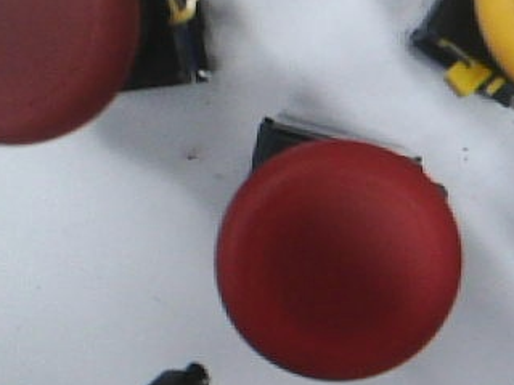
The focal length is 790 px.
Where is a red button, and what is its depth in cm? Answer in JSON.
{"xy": [338, 257], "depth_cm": 12.0}
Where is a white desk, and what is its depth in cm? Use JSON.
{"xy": [47, 308], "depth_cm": 19.4}
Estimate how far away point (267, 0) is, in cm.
18.2
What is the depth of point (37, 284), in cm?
19.2
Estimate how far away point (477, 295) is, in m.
0.20
